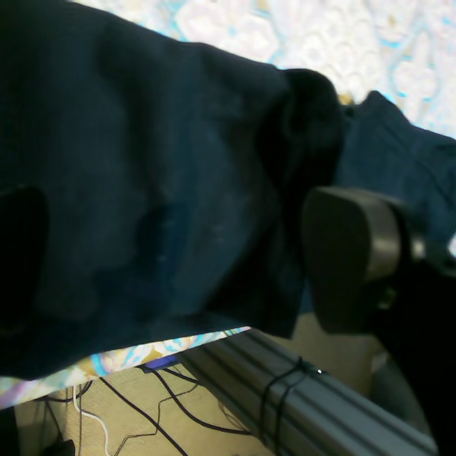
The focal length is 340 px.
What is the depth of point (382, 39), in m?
0.316
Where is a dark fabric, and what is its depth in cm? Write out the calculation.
Location: (173, 140)
Opposite edges: (159, 35), (169, 338)
Apparent span = √((169 - 159)² + (338 - 35)²) = 303 px
True span ≈ 15.9 cm
Distance = focal length · true span / apparent span = 340 · 15.9 / 303 = 17.8 cm
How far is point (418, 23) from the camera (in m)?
0.341
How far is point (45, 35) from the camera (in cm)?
16.1
